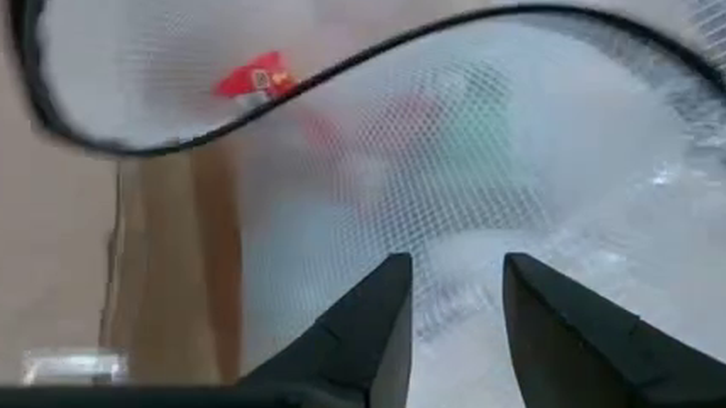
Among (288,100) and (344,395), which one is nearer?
(344,395)

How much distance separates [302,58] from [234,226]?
10.8cm

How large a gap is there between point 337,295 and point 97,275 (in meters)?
0.13

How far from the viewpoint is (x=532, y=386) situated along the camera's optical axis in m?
0.09

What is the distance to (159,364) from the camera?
0.28m

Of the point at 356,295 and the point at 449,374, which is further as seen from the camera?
the point at 449,374

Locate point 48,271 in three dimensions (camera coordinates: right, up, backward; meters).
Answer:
(-0.165, -0.035, -0.304)

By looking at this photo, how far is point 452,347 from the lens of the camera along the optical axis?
0.888 feet

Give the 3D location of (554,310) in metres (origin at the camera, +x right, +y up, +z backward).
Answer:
(0.027, -0.015, -0.077)

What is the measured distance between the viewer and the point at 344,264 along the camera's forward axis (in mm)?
289

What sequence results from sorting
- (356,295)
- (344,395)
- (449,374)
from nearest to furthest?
1. (344,395)
2. (356,295)
3. (449,374)

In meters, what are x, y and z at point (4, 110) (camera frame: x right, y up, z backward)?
(-0.210, 0.055, -0.338)

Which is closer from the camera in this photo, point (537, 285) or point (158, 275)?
point (537, 285)

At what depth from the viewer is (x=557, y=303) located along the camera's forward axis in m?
0.08

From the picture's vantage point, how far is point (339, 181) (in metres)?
0.30

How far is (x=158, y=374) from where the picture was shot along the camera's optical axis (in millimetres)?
283

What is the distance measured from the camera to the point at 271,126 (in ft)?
1.04

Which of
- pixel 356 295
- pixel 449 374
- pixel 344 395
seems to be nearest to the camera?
pixel 344 395

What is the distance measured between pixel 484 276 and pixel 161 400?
0.26 metres

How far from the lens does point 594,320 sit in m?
0.07

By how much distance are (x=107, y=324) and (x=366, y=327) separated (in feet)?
0.85

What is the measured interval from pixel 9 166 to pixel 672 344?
1.161ft

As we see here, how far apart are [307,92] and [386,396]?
0.888ft
